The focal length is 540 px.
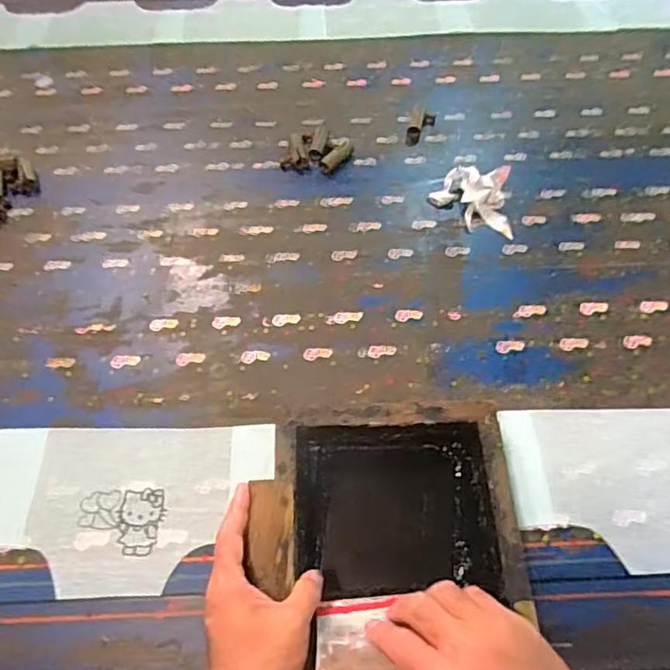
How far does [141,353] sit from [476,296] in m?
0.420

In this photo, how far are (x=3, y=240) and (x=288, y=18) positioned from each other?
2.224ft

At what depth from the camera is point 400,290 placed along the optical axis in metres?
0.698

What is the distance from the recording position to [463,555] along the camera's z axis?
1.699 feet

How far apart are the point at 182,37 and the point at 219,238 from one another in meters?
0.545

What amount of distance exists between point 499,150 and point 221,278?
48.0 cm

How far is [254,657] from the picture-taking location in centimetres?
39.6

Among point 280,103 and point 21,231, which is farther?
point 280,103

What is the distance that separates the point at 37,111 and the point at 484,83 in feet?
2.545

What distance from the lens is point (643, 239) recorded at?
747 mm

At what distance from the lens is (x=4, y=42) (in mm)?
1048

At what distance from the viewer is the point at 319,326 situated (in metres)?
0.668

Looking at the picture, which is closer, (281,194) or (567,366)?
(567,366)

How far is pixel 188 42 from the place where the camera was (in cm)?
103.3

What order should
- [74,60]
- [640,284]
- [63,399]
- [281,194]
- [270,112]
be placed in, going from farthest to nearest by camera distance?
1. [74,60]
2. [270,112]
3. [281,194]
4. [640,284]
5. [63,399]

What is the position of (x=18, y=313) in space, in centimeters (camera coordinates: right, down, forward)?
(-40.2, -2.7, 68.8)

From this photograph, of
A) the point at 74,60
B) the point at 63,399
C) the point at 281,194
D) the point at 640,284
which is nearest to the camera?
the point at 63,399

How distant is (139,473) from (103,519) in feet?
0.180

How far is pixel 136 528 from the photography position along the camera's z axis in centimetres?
54.1

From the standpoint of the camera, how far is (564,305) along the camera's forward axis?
2.246 feet

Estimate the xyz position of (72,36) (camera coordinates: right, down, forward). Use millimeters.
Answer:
(-517, -588, 1069)

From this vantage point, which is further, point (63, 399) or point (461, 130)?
point (461, 130)

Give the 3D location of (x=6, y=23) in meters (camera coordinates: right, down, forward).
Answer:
(-0.664, -0.629, 1.096)
